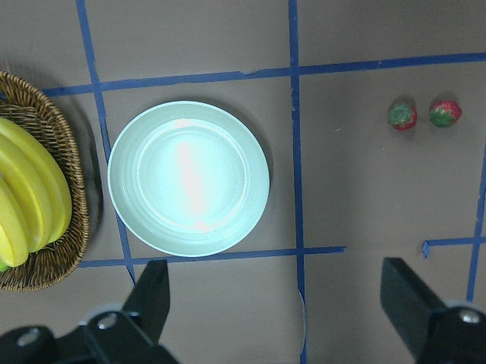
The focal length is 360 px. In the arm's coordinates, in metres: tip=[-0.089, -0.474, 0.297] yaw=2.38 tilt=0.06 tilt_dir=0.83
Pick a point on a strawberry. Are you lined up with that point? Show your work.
Strawberry: at (446, 111)
Going straight down, the gripper lands at: (263, 152)
Error right in the image ~ 0.210 m
Error up in the image ~ 0.045 m
Image right, in the arm's axes = (cos(yaw), sin(yaw)) = (cos(2.38), sin(2.38)) = (-0.724, 0.690)
Image up, in the arm's axes = (-sin(yaw), cos(yaw)) = (-0.690, -0.724)
Move = error right * image right + error up * image up = 0.210 * (-0.724, 0.690) + 0.045 * (-0.690, -0.724) = (-0.183, 0.112) m
Target = tip + move = (-0.089, -0.474) + (-0.183, 0.112) = (-0.272, -0.362) m
Distance to move = sqrt((-0.183)**2 + 0.112**2) = 0.215 m
Lined up (within 0.02 m)? 0.215 >= 0.02, so no
